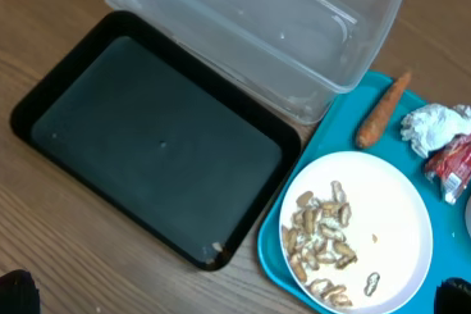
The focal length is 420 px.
With the gripper opened to 10 cm, will the white tissue @ [434, 122] fit between the fingers? yep
I want to know how far the red shiny snack wrapper @ [455, 163] is from the camera. [cm] Just the number. 51.4
How far would I have to move to get from the red shiny snack wrapper @ [455, 163] to the orange carrot stick @ [374, 124] in a straight line? [cm] Just the number. 11.4
